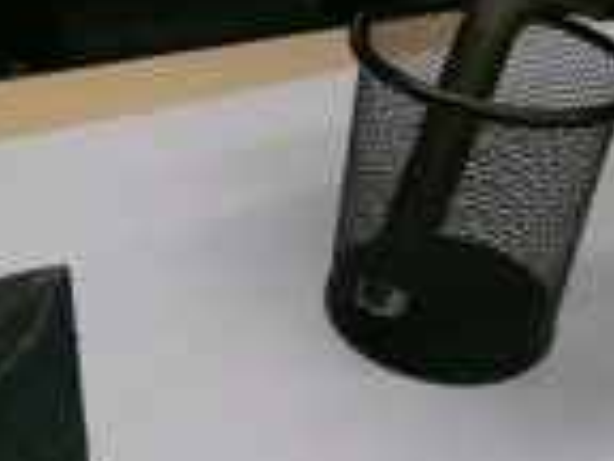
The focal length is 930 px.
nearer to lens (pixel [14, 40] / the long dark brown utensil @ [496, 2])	long dark brown utensil @ [496, 2]
